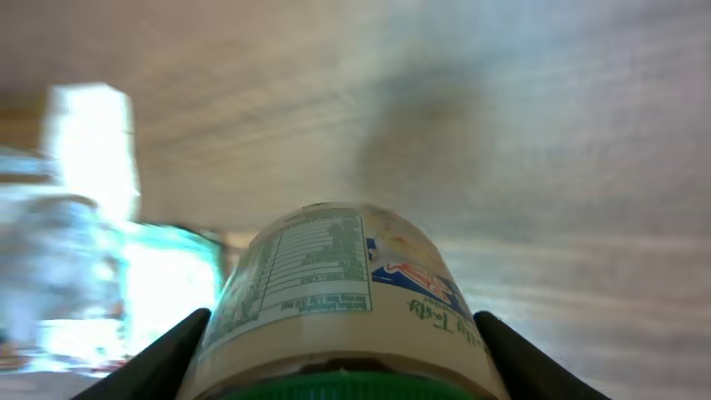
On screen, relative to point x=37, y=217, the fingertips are lower.
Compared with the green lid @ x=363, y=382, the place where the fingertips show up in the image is higher.
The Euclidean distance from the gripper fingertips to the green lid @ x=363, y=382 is 4 centimeters.
